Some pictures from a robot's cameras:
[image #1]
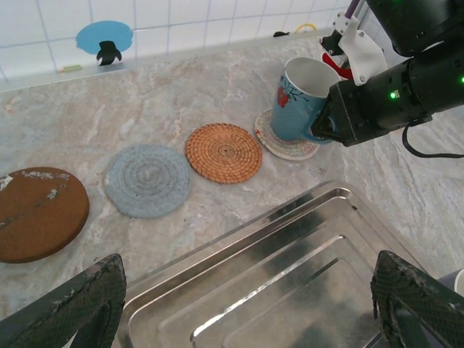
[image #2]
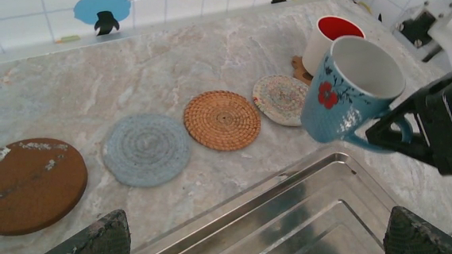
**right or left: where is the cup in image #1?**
right

